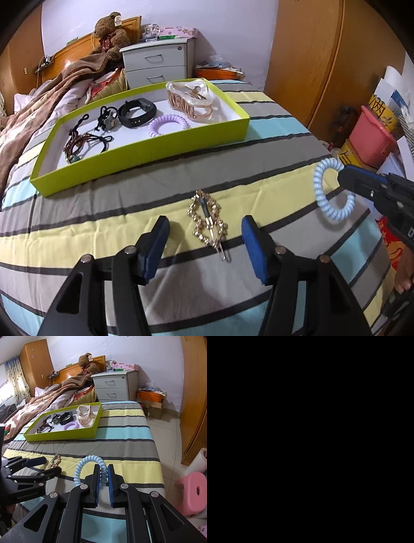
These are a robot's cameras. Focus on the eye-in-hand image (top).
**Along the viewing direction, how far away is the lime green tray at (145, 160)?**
6.1in

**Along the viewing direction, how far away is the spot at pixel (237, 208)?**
5.3in

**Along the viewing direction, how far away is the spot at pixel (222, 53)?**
38.9in

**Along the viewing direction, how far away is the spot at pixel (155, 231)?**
3.7in

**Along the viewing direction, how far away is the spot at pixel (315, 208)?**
5.3in

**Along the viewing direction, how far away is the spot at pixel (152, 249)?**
3.1in

